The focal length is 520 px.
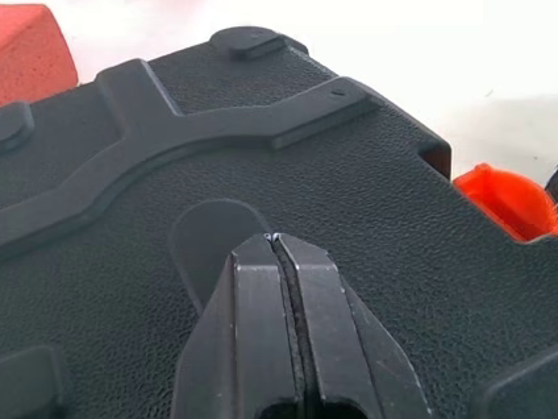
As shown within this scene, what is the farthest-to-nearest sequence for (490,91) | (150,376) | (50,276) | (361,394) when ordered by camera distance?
1. (490,91)
2. (50,276)
3. (150,376)
4. (361,394)

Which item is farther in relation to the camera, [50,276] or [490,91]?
[490,91]

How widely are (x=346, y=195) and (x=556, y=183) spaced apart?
73 millimetres

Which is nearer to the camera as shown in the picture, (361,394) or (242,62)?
(361,394)

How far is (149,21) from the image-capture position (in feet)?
1.184

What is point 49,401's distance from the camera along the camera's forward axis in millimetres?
88

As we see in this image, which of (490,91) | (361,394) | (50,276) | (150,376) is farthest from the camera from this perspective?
(490,91)

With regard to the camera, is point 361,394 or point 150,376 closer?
point 361,394

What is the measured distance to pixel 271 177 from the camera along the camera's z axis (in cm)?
12.5

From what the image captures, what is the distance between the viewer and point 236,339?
0.062m

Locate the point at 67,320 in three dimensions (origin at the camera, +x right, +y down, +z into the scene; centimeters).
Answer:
(-4.4, 2.3, 10.4)

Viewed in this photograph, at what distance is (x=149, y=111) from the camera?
14.9cm

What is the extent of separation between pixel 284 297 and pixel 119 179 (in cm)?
7.2

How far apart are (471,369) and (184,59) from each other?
5.16 inches

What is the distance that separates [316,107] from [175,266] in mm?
57

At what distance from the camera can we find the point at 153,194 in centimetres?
12.7

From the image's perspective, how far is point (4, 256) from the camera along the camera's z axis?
11.9cm

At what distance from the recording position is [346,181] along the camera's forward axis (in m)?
0.123

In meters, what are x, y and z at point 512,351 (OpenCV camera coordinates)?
(0.039, 0.024, 0.091)

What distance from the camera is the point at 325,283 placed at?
0.257ft

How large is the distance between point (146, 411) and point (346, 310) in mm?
43

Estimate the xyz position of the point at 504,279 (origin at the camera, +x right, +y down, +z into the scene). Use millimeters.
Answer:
(42, 13, 102)

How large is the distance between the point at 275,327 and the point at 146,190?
0.243ft
